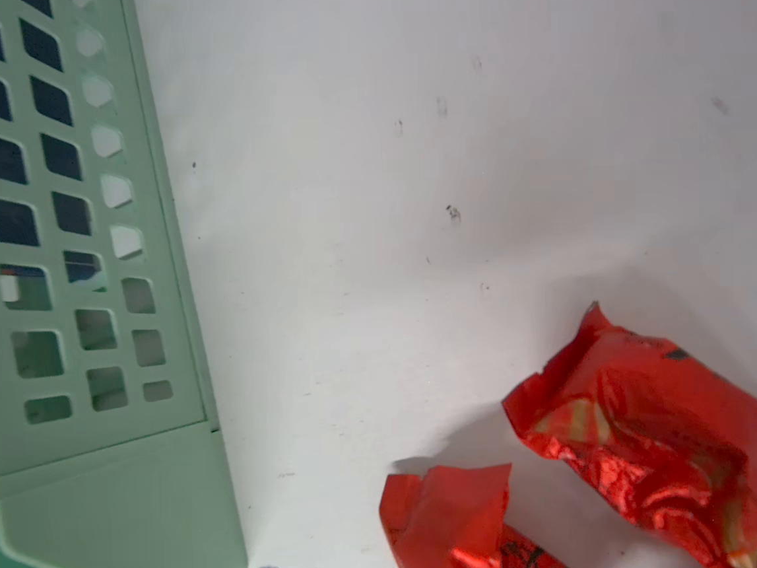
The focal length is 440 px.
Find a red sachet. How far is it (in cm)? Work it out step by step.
Position in the image: (695, 463)
Endpoints: (632, 522), (719, 376)
Size in pixels = sqrt((719 - 632)^2 + (522 - 376)^2) = 170 px
Real size: about 4.5 cm
Depth = focal length * real size / size in pixels = 440 * 4.5 / 170 = 11.6 cm
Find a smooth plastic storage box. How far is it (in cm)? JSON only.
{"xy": [0, 485], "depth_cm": 12.1}
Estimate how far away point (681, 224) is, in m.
0.145
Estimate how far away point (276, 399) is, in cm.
19.2
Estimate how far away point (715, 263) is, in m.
0.143
